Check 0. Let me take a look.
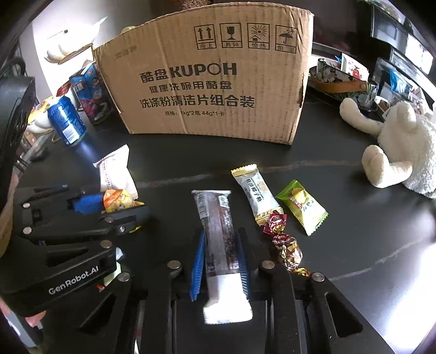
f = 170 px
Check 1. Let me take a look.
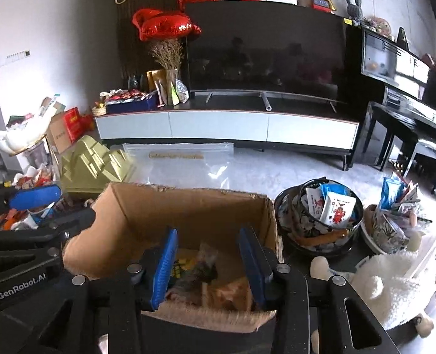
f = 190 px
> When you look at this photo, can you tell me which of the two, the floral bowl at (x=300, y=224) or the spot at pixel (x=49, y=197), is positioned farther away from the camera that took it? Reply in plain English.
The floral bowl at (x=300, y=224) is farther.
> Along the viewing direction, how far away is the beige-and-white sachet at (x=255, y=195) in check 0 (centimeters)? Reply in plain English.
Maybe 14.0 cm.
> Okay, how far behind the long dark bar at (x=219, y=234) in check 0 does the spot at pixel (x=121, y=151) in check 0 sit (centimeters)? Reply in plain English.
By about 5.7 cm.
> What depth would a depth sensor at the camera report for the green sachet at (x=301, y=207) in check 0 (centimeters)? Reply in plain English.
Depth: 12.6 cm.
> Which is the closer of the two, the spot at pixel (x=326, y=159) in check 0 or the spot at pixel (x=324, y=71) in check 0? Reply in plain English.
Pretty sure it's the spot at pixel (x=326, y=159) in check 0.
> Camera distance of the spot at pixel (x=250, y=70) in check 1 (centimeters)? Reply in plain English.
Depth: 125.0 cm.
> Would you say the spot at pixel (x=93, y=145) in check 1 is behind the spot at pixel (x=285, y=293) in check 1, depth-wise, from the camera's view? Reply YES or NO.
YES
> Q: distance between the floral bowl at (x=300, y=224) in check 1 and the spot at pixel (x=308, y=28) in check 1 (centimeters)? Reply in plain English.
Straight line: 139.1 cm.
